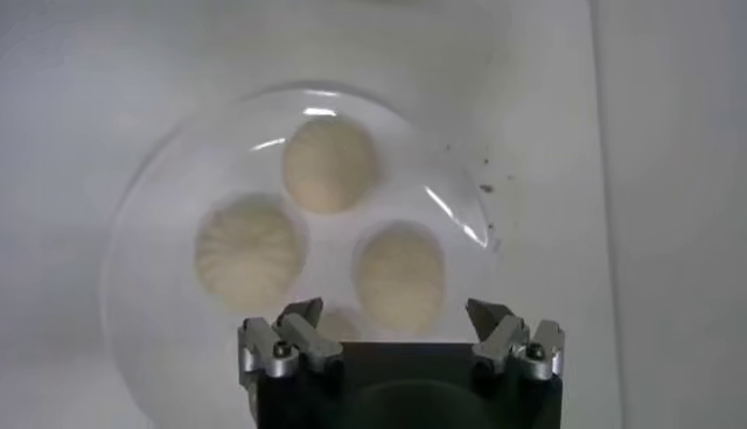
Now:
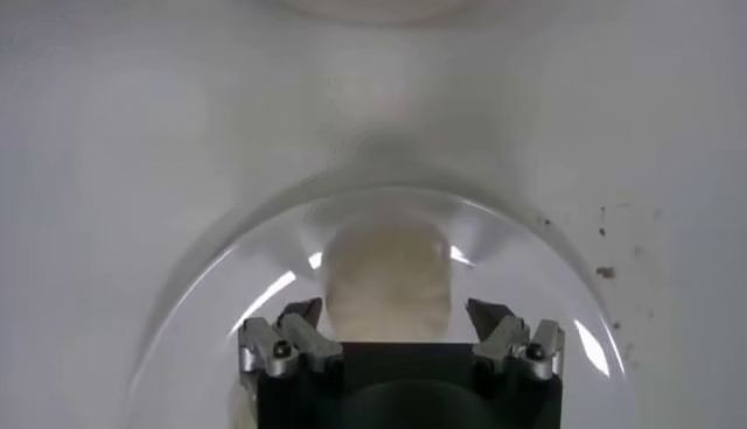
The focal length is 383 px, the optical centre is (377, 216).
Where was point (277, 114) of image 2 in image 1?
[256, 20]
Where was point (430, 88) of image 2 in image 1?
[372, 20]
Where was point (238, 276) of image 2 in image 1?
[214, 122]
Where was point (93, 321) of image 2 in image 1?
[93, 148]
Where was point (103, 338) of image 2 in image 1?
[99, 162]
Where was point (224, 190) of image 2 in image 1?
[209, 67]
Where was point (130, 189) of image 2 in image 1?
[134, 55]
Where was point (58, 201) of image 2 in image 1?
[75, 55]
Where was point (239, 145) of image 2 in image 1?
[224, 37]
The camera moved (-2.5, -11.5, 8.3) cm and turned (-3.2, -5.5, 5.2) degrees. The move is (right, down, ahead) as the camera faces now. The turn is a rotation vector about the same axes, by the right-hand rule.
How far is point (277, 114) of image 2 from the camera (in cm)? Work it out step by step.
Match in image 1: (256, 20)
Lens distortion: small
With the camera's turn undone = (256, 20) rotated by (3.2, 5.5, -5.2) degrees = (274, 8)
Parallax in y = 8 - 114 = -106 px
Pixels from centre = 8 - 216 = -208 px
Depth = (focal length · move down - pixels from centre · move ahead) / parallax = (383 · (-11.5) - (-208) · 8.3) / (-106) = (-4404.5 - (-1726.4)) / (-106) = -2678.1 / (-106) = 25.3 cm
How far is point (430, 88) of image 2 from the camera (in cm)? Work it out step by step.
Match in image 1: (372, 20)
Lens distortion: small
With the camera's turn undone = (372, 20) rotated by (3.2, 5.5, -5.2) degrees = (390, -8)
Parallax in y = -8 - 88 = -96 px
Pixels from centre = -8 - 216 = -224 px
Depth = (focal length · move down - pixels from centre · move ahead) / parallax = (383 · (-11.5) - (-224) · 8.3) / (-96) = (-4404.5 - (-1859.2)) / (-96) = -2545.3 / (-96) = 26.5 cm
